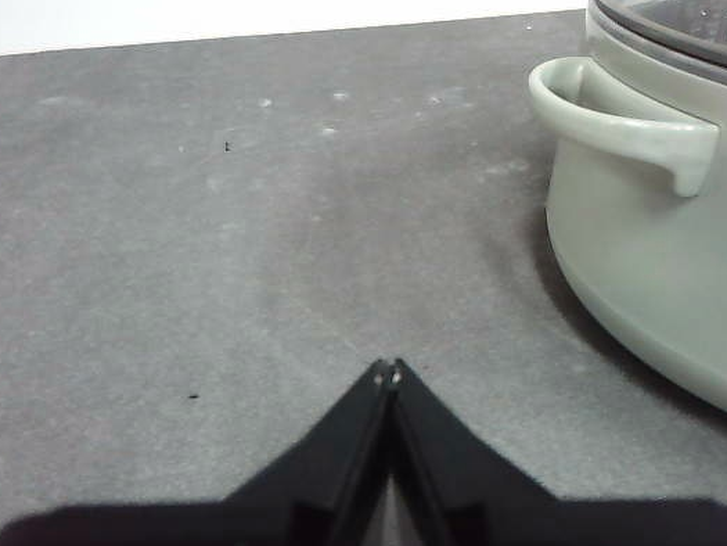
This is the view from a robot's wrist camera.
Quick one: depth of point (x=380, y=283)?
Answer: approximately 334 mm
How far does point (x=0, y=243) lie from the point of view of this shot?
Answer: approximately 383 mm
Measure how far point (x=616, y=309) and point (x=380, y=283) are from each other.
Answer: approximately 124 mm
Out of point (x=560, y=232) and point (x=403, y=464), which one is the farther away?
Answer: point (x=560, y=232)
Work out how far point (x=117, y=471) is from the camera's viewpoint.
Answer: approximately 249 mm
